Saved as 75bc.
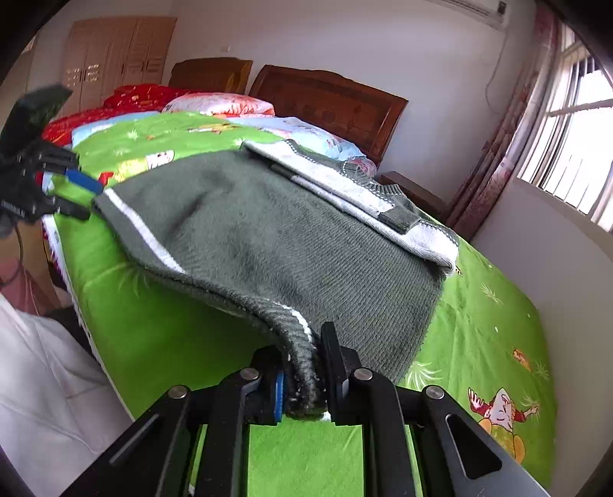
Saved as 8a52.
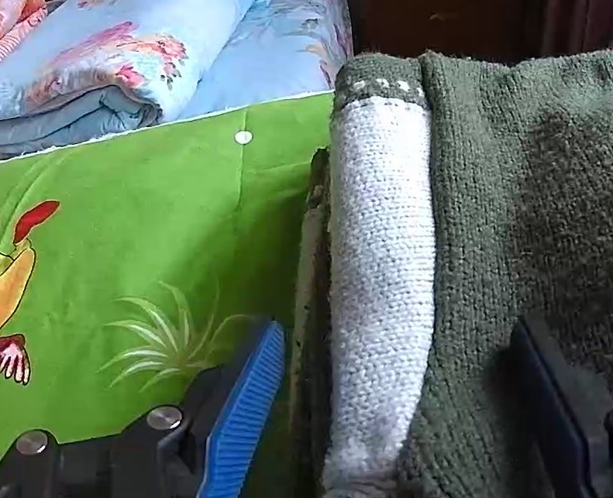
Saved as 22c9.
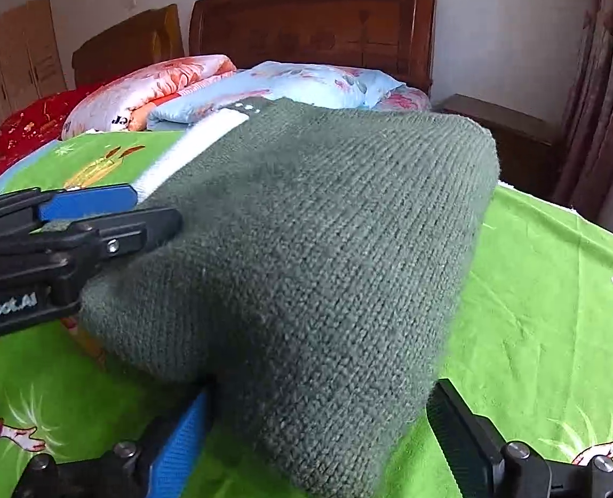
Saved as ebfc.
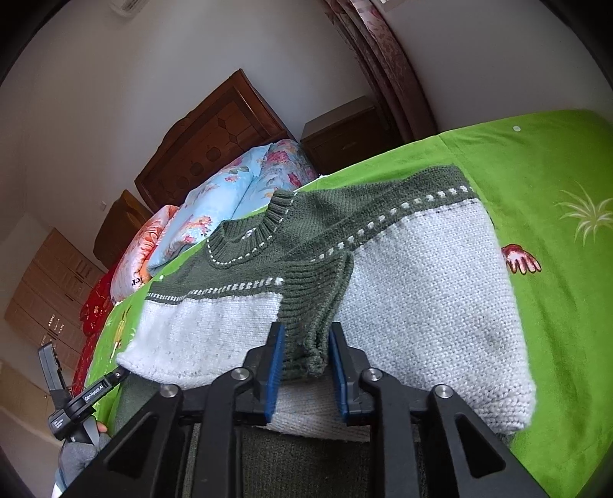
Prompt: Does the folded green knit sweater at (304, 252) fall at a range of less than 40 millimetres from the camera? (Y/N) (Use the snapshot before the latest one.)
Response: N

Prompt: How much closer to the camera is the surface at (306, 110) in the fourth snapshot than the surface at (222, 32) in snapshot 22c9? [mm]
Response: 303 millimetres

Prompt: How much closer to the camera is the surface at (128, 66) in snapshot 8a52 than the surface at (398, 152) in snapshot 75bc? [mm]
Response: 1028 millimetres

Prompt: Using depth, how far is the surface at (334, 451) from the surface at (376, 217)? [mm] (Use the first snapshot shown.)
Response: Roughly 281 millimetres

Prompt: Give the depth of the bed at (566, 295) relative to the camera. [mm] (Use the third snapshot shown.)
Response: Roughly 164 millimetres

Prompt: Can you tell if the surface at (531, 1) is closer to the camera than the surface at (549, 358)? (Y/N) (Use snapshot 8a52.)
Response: N

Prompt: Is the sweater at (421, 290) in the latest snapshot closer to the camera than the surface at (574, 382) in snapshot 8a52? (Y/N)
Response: N

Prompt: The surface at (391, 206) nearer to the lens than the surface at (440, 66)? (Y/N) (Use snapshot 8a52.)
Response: Y

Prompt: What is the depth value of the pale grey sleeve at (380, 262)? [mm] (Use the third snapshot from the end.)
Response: Roughly 125 millimetres

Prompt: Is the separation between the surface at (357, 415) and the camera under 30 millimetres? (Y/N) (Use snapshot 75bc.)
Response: N

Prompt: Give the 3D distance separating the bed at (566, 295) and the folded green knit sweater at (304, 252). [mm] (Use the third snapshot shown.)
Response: Roughly 184 millimetres

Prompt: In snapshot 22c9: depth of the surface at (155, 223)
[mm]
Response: Roughly 129 millimetres

